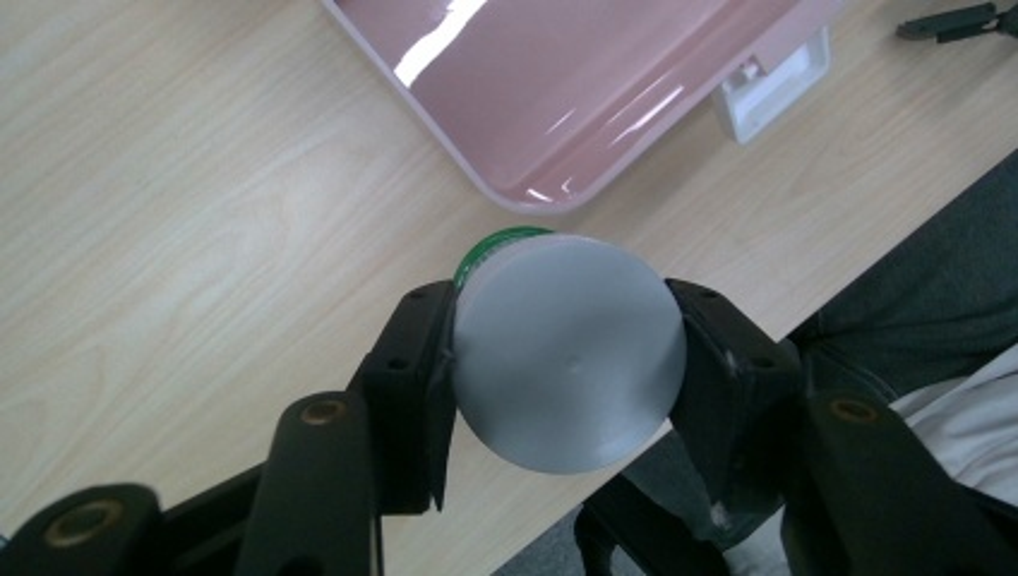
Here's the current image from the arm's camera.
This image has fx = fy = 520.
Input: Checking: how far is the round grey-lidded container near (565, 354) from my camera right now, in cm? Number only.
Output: 8.8
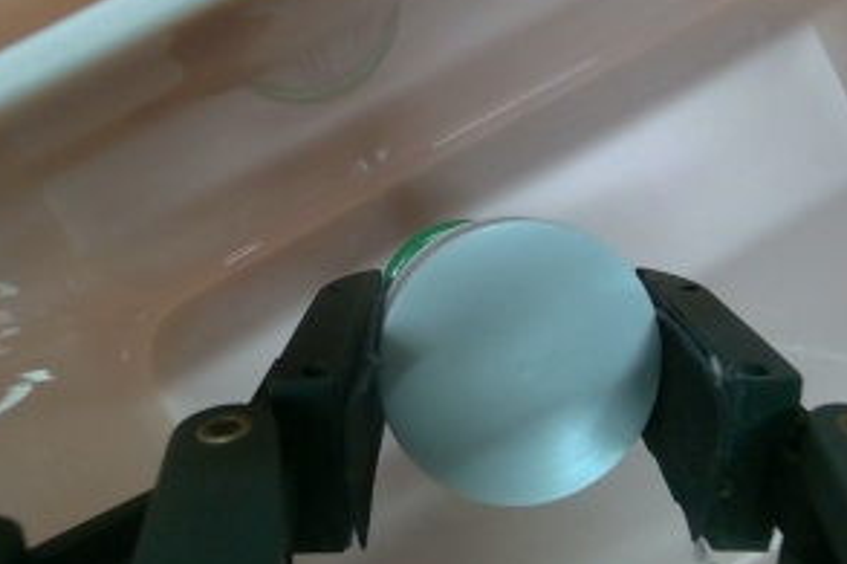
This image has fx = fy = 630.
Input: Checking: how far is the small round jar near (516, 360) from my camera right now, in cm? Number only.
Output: 8.8
